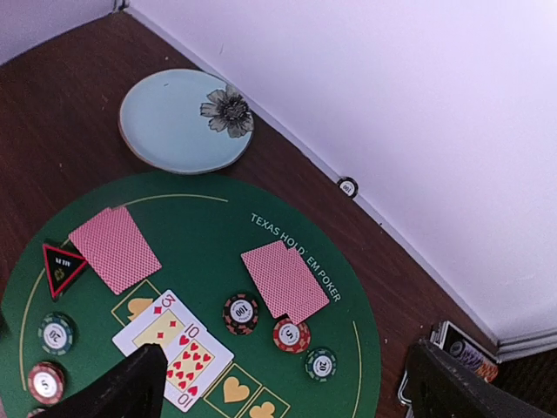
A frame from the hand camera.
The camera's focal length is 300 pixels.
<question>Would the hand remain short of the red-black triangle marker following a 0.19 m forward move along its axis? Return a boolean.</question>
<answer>false</answer>
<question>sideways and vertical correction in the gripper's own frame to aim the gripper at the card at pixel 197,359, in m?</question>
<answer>0.094 to the left; 0.177 down</answer>
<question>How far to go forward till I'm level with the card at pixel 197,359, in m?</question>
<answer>0.129</answer>
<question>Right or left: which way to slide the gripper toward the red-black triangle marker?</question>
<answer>left</answer>
